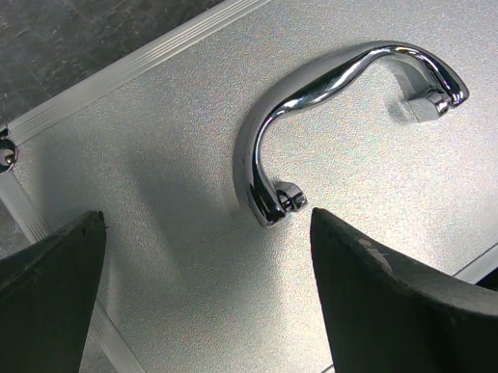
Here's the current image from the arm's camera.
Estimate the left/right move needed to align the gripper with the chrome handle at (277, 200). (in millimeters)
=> 27 right
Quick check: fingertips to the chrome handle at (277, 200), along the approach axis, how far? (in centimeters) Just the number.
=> 0.8
